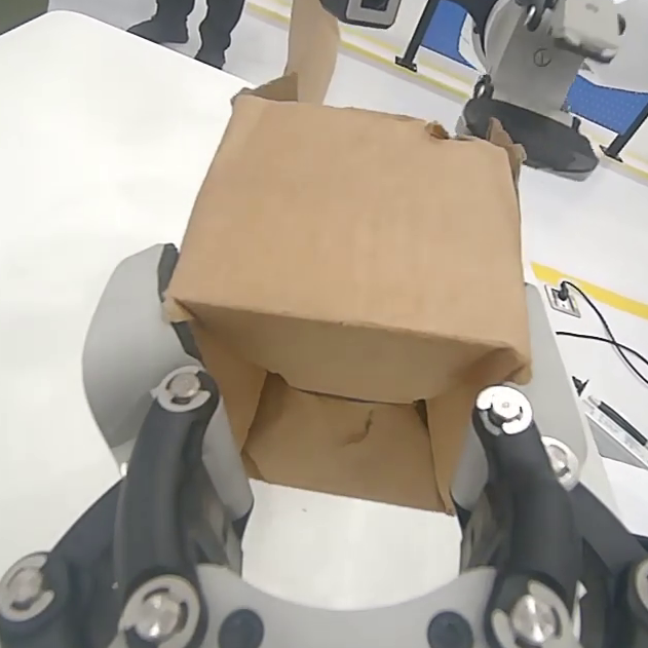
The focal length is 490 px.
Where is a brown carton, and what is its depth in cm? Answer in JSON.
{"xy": [349, 290], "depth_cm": 10.6}
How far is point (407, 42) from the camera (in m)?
2.915
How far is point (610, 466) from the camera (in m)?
0.735
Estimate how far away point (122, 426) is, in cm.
9.6
